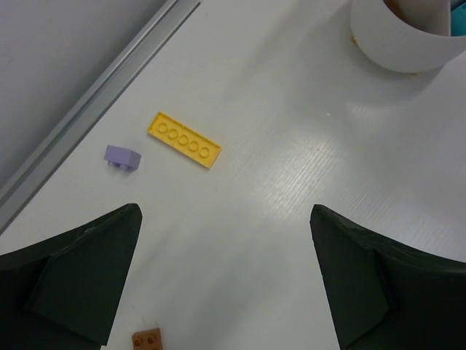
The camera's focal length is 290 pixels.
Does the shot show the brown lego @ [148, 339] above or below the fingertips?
below
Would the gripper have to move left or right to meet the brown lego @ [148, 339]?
left
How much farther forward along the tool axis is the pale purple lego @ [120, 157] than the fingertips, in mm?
153 millimeters
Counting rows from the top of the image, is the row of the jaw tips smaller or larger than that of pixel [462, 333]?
smaller
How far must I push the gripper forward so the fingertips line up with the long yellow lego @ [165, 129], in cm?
20 centimeters
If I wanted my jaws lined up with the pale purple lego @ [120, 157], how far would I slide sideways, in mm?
left: 131 millimeters
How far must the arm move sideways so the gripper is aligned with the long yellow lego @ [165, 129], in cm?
left: 8 centimeters
